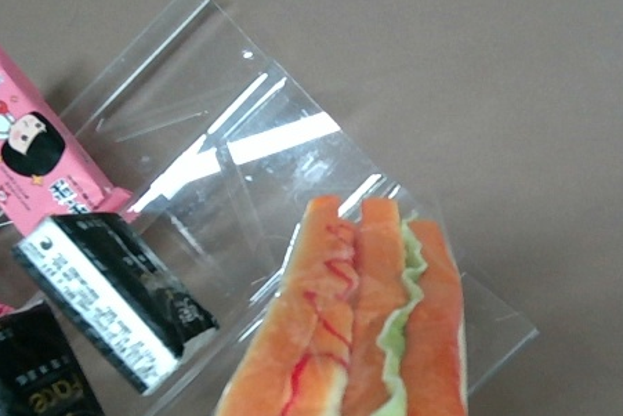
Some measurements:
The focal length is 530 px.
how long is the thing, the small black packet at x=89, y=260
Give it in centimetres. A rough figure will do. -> 7 centimetres.
